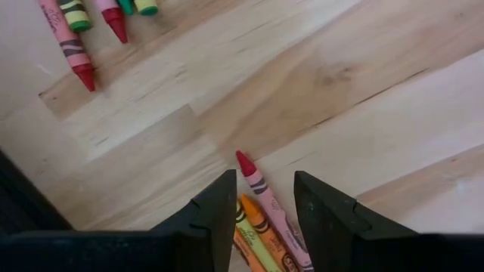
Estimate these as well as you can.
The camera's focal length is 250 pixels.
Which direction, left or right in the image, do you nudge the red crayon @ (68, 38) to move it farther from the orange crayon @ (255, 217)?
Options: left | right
left
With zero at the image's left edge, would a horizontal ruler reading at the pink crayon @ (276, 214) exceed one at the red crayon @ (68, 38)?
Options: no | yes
yes
